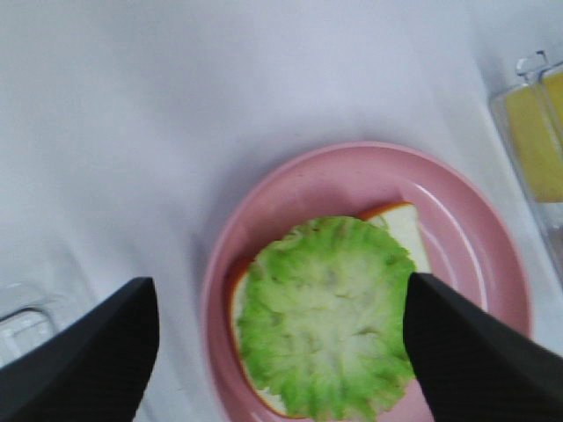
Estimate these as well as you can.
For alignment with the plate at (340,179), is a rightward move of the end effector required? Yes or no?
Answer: Yes
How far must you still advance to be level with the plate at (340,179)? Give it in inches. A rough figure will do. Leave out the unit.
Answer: 6
